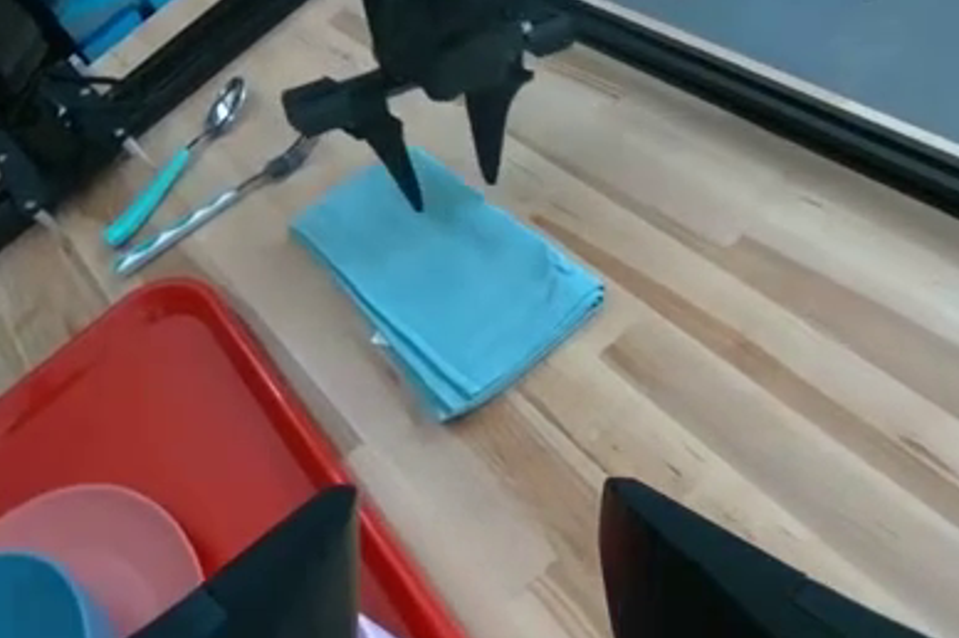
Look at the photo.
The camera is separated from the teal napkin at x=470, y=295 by 50.6 cm.
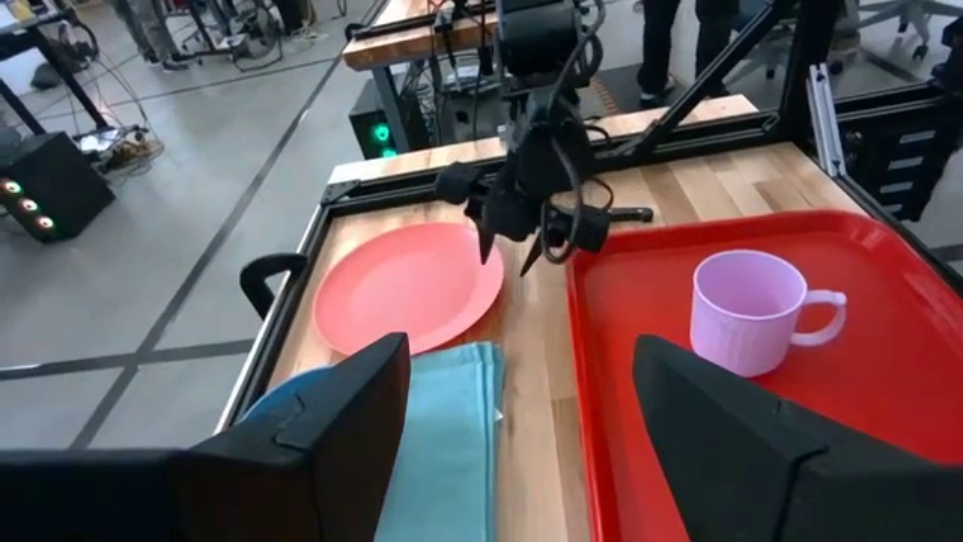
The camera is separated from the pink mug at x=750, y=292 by 48.6 cm.
